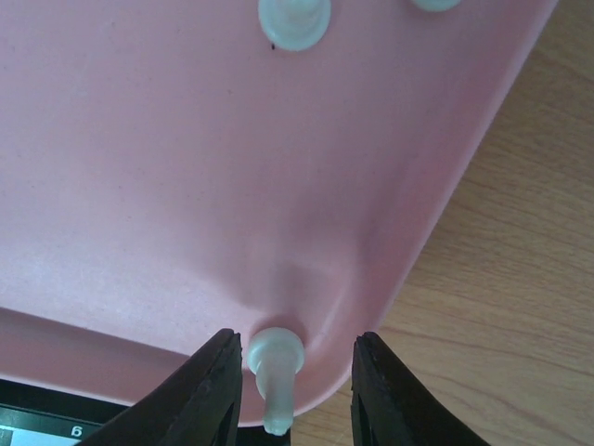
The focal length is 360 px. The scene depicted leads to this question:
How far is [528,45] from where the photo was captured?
7.8cm

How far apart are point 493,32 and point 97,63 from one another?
94 mm

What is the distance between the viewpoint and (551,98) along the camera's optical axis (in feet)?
0.315

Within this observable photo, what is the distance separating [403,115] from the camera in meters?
0.093

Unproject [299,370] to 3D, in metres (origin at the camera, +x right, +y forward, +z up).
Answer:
(0.001, 0.110, -0.045)

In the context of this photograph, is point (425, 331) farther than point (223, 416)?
Yes

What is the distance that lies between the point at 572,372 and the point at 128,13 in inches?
7.05

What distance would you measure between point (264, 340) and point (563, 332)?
0.104 metres

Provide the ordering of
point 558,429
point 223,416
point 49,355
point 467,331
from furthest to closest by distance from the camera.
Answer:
point 558,429, point 467,331, point 49,355, point 223,416

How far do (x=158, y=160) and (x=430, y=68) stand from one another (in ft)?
0.236

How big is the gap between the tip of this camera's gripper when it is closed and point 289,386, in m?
0.012

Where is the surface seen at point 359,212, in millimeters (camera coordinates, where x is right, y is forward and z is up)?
(17, 101, 3)

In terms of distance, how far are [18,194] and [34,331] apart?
1.57 inches

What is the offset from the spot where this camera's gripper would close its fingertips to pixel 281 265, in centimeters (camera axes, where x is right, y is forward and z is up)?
(-0.6, 1.0, 2.2)

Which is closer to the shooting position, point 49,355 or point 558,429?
point 49,355

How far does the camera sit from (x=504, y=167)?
0.102 m

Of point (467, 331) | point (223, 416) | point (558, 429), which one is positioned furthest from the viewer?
point (558, 429)

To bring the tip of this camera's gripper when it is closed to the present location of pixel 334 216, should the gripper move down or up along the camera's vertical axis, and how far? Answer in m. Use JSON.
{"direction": "up", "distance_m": 0.036}

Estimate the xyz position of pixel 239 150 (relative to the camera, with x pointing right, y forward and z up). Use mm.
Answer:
(-15, 93, 18)

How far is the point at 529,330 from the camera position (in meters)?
0.124

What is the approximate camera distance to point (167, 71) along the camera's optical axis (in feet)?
0.280

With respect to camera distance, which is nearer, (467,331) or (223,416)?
(223,416)

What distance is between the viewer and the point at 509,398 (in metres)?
0.134

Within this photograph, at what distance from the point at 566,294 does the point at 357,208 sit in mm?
80

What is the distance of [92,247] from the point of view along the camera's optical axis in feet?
0.324

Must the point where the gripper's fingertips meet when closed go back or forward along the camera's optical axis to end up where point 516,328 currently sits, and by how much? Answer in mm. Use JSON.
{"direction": "forward", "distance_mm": 28}

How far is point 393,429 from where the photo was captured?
61 mm
